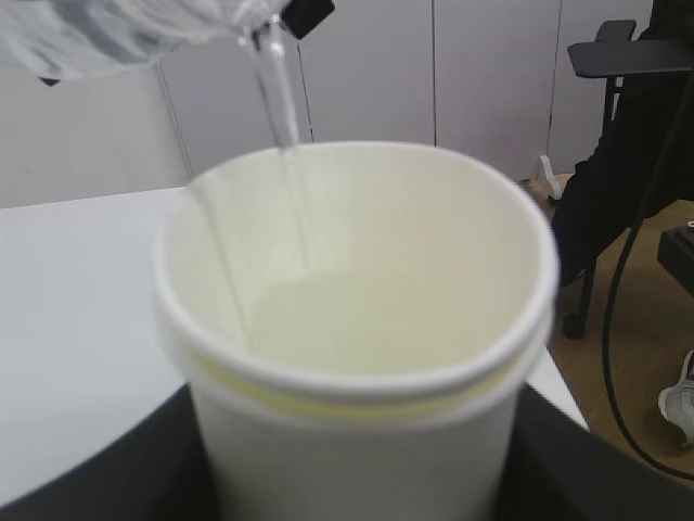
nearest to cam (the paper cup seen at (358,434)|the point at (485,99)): the paper cup seen at (358,434)
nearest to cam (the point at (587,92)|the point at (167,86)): the point at (167,86)
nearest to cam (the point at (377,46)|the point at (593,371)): the point at (593,371)
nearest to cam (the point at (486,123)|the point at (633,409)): the point at (633,409)
